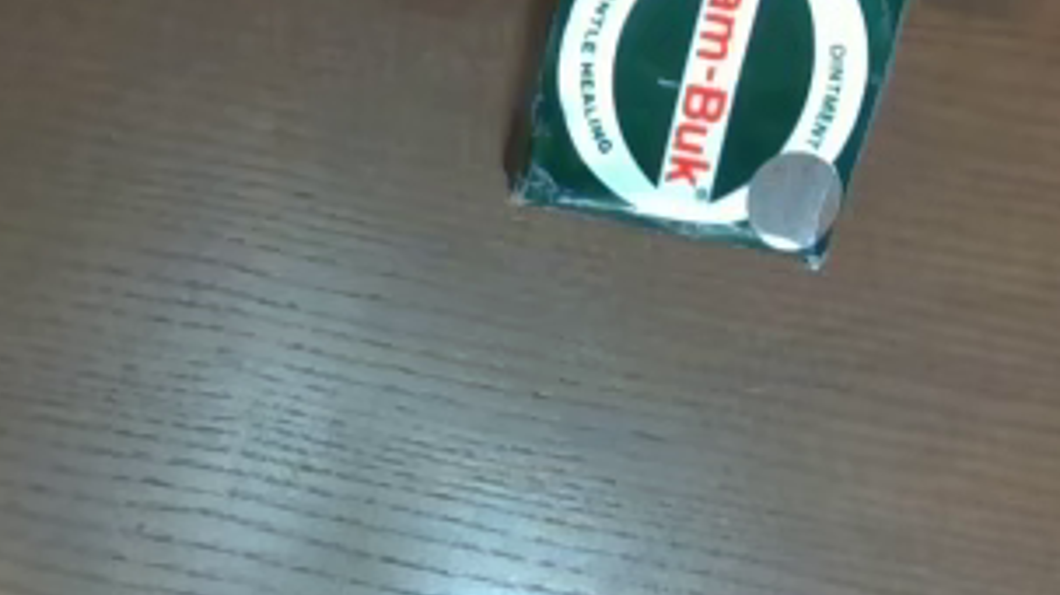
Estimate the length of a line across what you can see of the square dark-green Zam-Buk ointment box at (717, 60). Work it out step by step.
Actual size ≈ 6.0 cm
Endpoints: (556, 17), (877, 103)
Apparent size = √((877 − 556)² + (103 − 17)²) = 332 px
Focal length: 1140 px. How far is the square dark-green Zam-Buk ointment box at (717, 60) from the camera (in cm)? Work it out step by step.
Depth = focal length × actual size ÷ apparent size = 1140 × 6.0 ÷ 332 = 20.6 cm
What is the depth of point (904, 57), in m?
0.226
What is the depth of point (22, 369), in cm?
24.8
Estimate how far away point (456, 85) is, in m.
0.229
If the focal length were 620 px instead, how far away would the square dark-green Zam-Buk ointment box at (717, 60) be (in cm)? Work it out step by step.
Depth = focal length × actual size ÷ apparent size = 620 × 6.0 ÷ 332 = 11.2 cm
